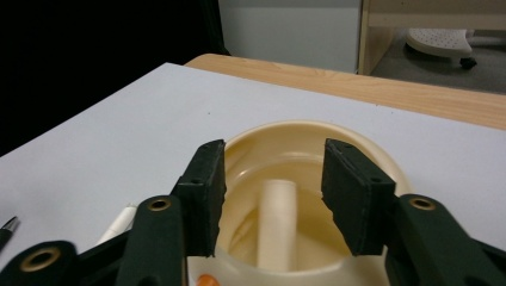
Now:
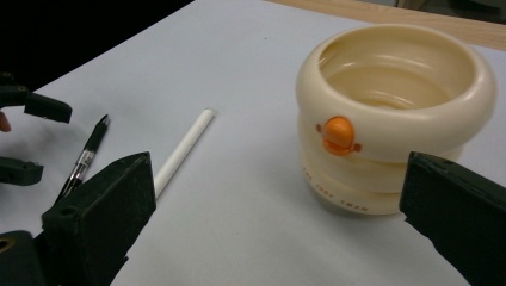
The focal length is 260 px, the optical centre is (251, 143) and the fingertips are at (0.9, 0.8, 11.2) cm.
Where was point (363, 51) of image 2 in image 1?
[274, 149]
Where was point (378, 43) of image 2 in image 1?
[288, 140]
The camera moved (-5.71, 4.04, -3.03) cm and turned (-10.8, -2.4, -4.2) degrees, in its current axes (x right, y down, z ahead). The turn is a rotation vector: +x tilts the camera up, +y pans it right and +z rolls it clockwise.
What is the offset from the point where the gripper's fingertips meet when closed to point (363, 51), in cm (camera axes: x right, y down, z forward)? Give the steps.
Same point in image 1: (274, 149)
Lens distortion: small
Without the rotation = (274, 149) rotated by (10.8, 2.4, 4.2) degrees = (287, 102)
Disparity in x = 287 - 363 = -76 px
Pixels from centre = 287 - 251 = 36 px
Depth = (focal length * move right - pixels from centre * move ahead) / disparity = (260 * (-5.71) - 36 * (-3.03)) / (-76) = (-1484.6 - (-109.08)) / (-76) = -1375.52 / (-76) = 18.1 cm
Right of the camera = (x - centre x) * depth / focal length = (363 - 251) * 18.1 / 260 = 7.8 cm
Down from the camera = (y - centre y) * depth / focal length = (51 - 143) * 18.1 / 260 = -6.4 cm
Offset = (right, down, depth) - fingertips = (7.8, -6.4, 18.1) - (0.9, 0.8, 11.2) = (6.9, -7.2, 6.9) cm
If I closed now, would that point be between the fingertips? no
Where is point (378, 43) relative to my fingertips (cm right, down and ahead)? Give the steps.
Same point in image 1: (288, 140)
Lens distortion: small
Without the rotation = (288, 140) rotated by (10.8, 2.4, 4.2) degrees = (302, 93)
Disparity in x = 302 - 378 = -76 px
Pixels from centre = 302 - 251 = 51 px
Depth = (focal length * move right - pixels from centre * move ahead) / disparity = (260 * (-5.71) - 51 * (-3.03)) / (-76) = (-1484.6 - (-154.53)) / (-76) = -1330.07 / (-76) = 17.5 cm
Right of the camera = (x - centre x) * depth / focal length = (378 - 251) * 17.5 / 260 = 8.5 cm
Down from the camera = (y - centre y) * depth / focal length = (43 - 143) * 17.5 / 260 = -6.7 cm
Offset = (right, down, depth) - fingertips = (8.5, -6.7, 17.5) - (0.9, 0.8, 11.2) = (7.6, -7.5, 6.3) cm
If I closed now, would that point be between the fingertips? no
